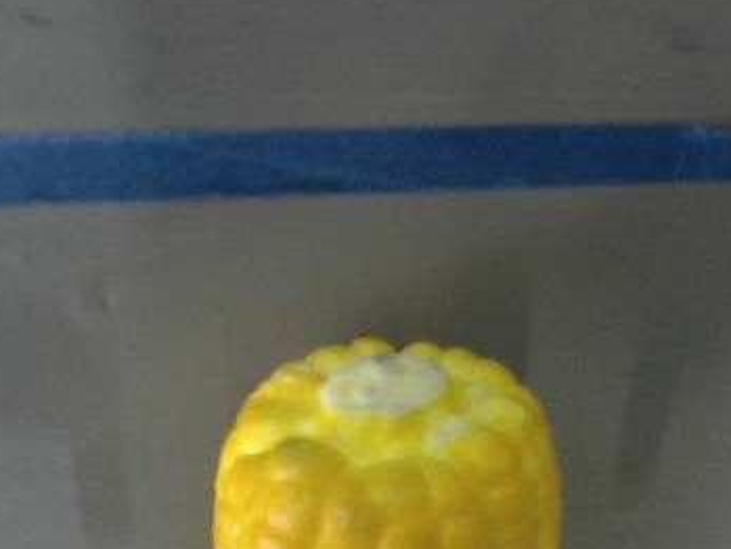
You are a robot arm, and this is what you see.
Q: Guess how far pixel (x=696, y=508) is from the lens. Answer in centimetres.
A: about 18.9 centimetres
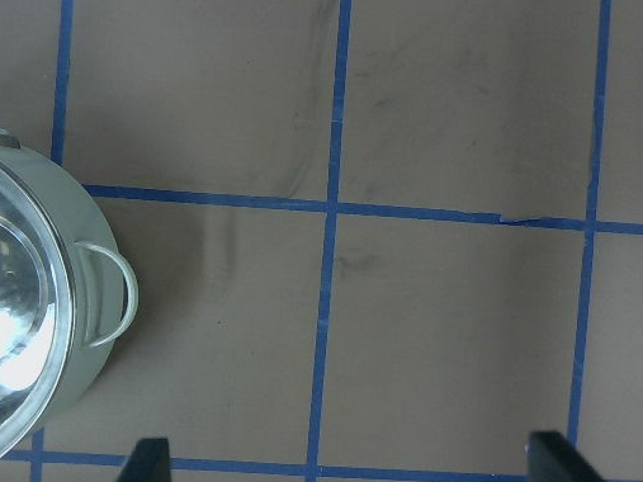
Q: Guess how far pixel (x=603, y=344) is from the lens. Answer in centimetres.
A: about 55.2 centimetres
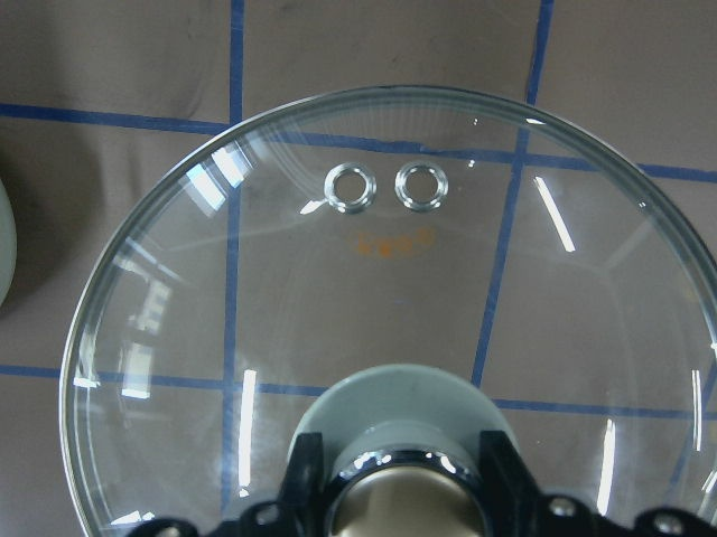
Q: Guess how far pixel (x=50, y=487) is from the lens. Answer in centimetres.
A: about 52.6 centimetres
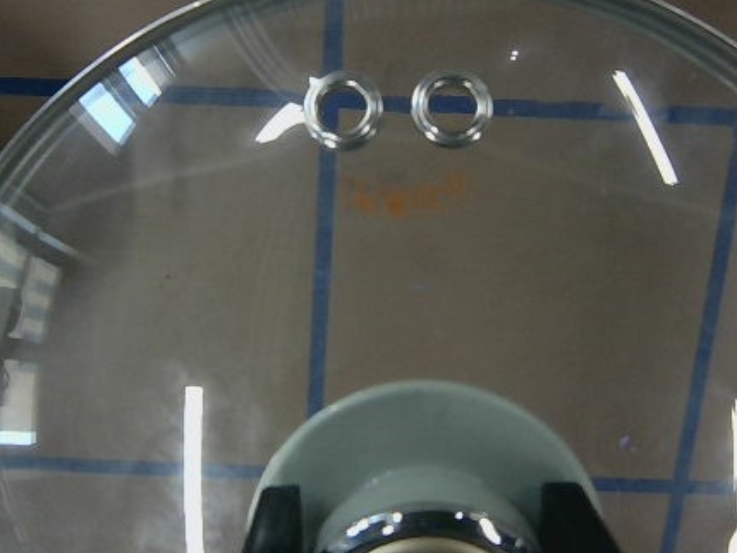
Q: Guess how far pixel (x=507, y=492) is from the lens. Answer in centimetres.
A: about 15.4 centimetres
